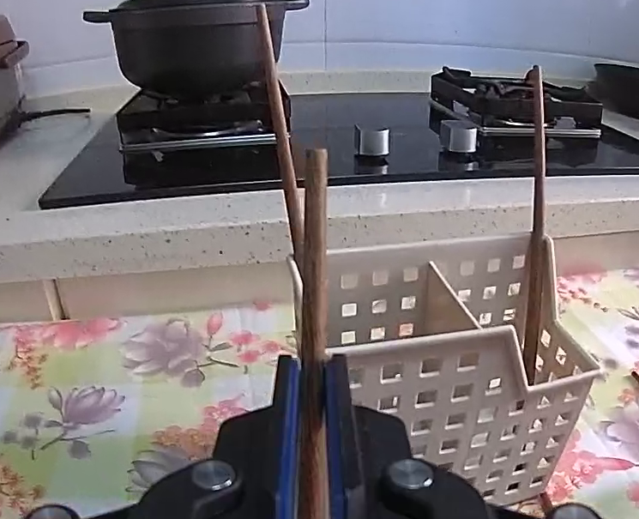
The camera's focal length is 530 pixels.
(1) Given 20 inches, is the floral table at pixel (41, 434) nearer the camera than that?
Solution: Yes
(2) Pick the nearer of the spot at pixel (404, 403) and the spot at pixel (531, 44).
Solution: The spot at pixel (404, 403)
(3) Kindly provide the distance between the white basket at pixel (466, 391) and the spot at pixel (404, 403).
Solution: Roughly 1.1 inches
